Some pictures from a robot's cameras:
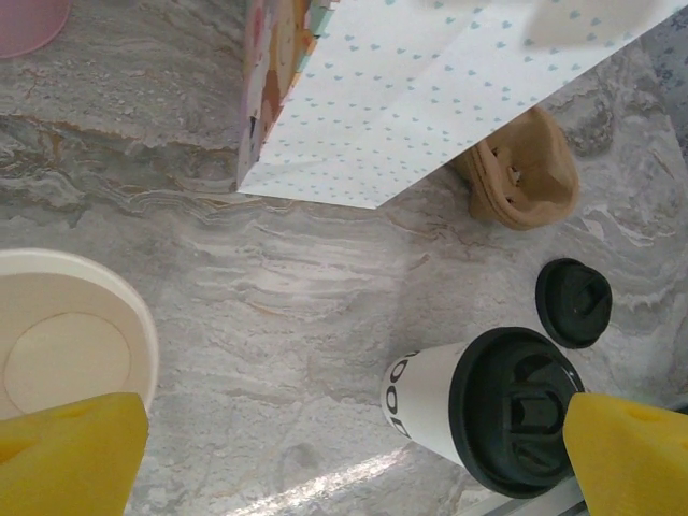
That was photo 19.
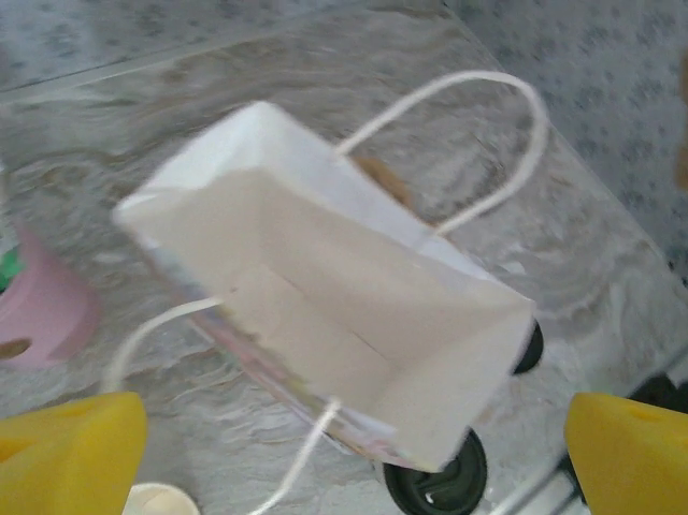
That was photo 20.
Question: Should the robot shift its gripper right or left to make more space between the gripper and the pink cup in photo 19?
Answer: Right

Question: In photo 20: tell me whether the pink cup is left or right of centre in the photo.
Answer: Left

